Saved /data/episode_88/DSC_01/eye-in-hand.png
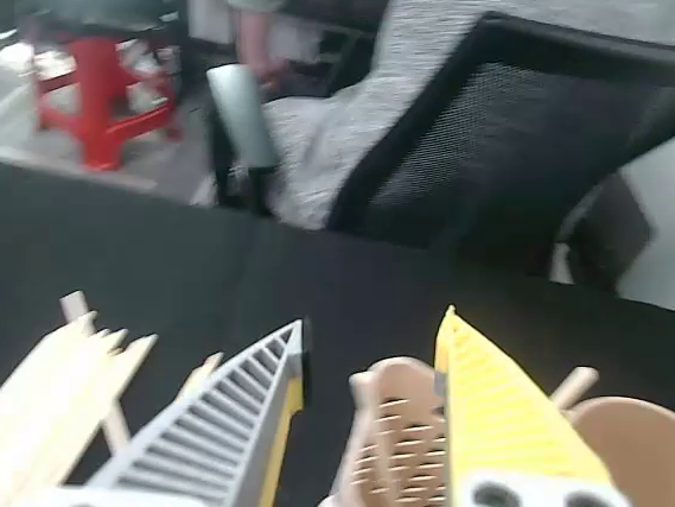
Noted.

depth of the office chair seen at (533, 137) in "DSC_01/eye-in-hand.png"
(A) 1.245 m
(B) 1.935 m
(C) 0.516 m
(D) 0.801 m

(C) 0.516 m

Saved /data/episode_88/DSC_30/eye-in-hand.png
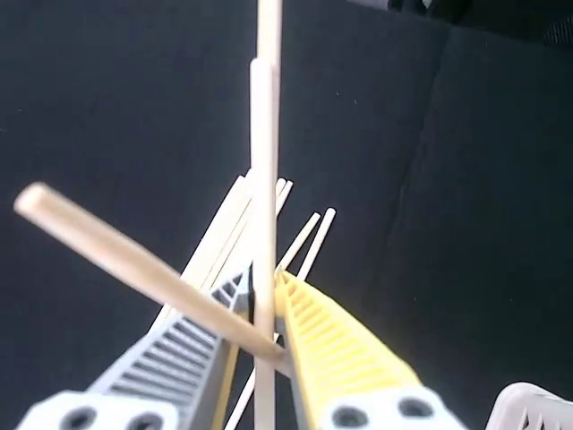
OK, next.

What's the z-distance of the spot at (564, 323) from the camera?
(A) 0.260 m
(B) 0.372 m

(A) 0.260 m

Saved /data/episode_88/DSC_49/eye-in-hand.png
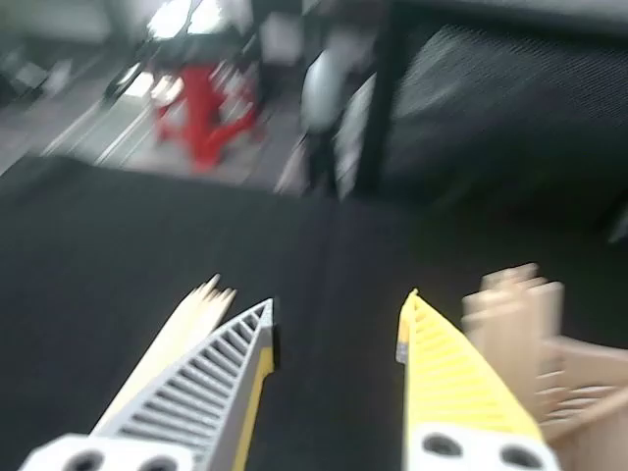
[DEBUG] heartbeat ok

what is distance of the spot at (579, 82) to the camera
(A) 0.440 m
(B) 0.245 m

(A) 0.440 m

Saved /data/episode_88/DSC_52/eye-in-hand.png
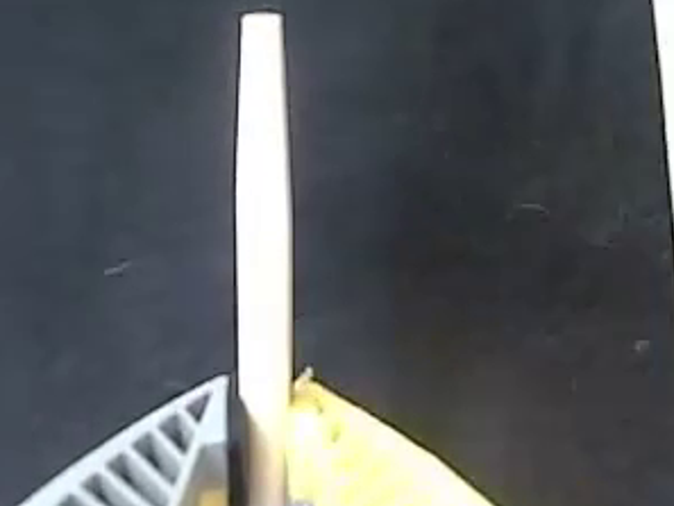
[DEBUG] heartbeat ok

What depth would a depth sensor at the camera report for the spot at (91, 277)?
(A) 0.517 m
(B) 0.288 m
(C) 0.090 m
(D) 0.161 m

(D) 0.161 m

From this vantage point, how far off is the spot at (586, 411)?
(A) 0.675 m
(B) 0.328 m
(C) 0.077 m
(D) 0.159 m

(D) 0.159 m

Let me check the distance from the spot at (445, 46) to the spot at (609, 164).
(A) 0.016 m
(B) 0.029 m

(B) 0.029 m

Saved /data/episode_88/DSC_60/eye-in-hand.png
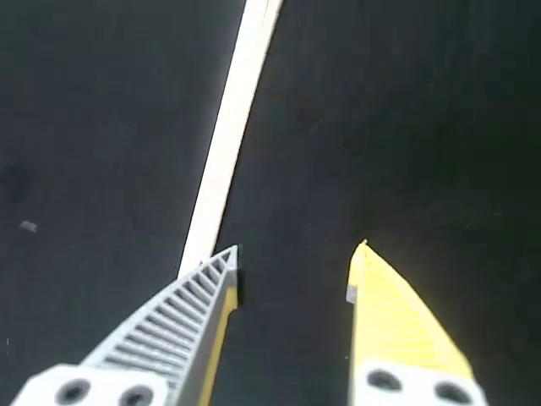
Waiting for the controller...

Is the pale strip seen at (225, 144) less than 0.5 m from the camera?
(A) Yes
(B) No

(A) Yes

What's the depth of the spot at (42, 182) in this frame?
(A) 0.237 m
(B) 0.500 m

(A) 0.237 m

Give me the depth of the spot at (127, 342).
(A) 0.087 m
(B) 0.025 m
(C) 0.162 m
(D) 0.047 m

(A) 0.087 m

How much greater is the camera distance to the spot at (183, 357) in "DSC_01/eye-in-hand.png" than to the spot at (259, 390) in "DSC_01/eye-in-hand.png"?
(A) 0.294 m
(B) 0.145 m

(A) 0.294 m

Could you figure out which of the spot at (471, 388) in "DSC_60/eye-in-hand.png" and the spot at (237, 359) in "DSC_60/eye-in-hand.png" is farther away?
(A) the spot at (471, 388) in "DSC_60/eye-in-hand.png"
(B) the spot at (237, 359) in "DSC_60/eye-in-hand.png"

(B) the spot at (237, 359) in "DSC_60/eye-in-hand.png"

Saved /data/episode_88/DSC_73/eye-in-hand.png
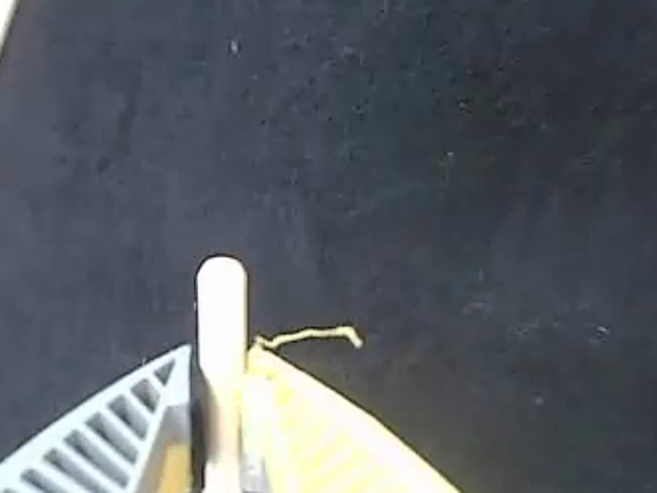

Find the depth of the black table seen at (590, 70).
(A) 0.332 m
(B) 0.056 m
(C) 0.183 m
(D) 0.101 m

(C) 0.183 m

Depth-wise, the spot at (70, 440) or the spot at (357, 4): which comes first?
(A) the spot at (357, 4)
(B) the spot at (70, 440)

(B) the spot at (70, 440)

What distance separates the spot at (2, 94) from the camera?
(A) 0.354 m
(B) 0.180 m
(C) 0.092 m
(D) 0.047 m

(B) 0.180 m

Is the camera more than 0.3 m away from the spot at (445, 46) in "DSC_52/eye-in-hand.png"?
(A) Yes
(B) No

(B) No

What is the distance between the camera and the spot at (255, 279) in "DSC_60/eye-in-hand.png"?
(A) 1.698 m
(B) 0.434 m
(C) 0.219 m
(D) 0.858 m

(C) 0.219 m

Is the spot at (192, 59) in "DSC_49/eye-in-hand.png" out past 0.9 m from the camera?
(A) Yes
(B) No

(A) Yes

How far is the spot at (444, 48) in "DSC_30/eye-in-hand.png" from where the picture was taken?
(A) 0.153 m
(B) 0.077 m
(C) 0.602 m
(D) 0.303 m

(D) 0.303 m

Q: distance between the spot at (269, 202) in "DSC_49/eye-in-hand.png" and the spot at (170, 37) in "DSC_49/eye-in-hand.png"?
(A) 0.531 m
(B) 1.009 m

(B) 1.009 m

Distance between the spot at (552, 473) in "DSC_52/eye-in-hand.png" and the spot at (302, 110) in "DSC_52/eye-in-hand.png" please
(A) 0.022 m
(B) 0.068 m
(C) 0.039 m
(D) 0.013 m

(B) 0.068 m

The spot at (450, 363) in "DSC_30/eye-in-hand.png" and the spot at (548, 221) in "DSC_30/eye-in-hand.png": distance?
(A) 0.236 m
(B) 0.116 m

(B) 0.116 m

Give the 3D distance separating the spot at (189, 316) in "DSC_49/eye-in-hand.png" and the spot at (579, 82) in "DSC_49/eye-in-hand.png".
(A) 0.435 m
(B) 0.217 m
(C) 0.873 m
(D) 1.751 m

(A) 0.435 m

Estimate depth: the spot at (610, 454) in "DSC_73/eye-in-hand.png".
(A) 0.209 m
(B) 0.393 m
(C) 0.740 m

(A) 0.209 m

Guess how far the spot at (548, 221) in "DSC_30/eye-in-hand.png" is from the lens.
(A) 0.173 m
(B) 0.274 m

(B) 0.274 m

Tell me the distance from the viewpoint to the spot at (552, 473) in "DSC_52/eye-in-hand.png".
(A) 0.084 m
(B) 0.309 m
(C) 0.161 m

(C) 0.161 m

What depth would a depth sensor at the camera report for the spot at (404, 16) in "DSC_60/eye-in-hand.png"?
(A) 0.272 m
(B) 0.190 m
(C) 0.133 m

(B) 0.190 m

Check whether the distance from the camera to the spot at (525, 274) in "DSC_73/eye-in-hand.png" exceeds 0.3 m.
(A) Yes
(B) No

(B) No

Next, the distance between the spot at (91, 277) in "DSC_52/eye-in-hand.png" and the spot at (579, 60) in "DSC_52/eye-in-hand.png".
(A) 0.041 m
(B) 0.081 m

(B) 0.081 m

